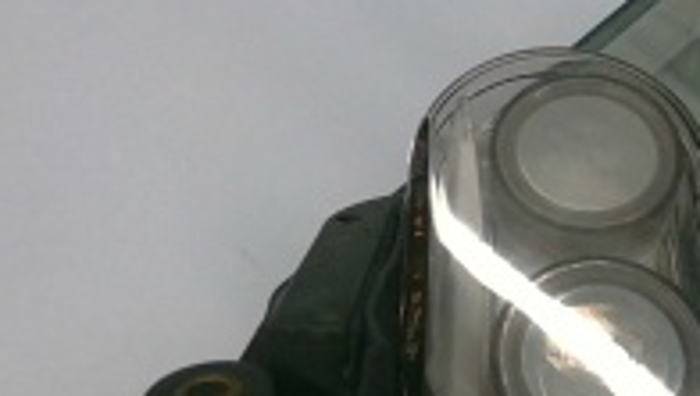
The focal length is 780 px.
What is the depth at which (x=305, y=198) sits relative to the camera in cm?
18.2

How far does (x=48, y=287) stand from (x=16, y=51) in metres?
0.066

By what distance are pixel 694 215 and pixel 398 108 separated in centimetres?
11.4

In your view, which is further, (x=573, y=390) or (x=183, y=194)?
(x=183, y=194)

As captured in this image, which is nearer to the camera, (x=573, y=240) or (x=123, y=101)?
(x=573, y=240)

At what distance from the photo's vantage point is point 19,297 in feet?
0.596

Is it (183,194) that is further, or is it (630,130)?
(183,194)

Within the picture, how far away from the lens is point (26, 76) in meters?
0.208

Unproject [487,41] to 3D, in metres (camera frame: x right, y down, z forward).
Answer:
(0.035, -0.040, 0.195)

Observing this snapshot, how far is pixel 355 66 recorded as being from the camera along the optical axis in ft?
0.646

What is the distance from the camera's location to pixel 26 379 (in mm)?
173

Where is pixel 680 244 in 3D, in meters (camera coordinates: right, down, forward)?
(0.036, 0.005, 0.079)

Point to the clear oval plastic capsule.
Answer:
(562, 272)

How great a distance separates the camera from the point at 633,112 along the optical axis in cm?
8.2

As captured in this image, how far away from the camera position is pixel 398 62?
0.641ft

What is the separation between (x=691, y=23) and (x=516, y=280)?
12.5 cm

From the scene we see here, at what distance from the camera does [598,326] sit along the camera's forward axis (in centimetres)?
7.3

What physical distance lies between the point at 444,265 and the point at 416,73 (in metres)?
0.117
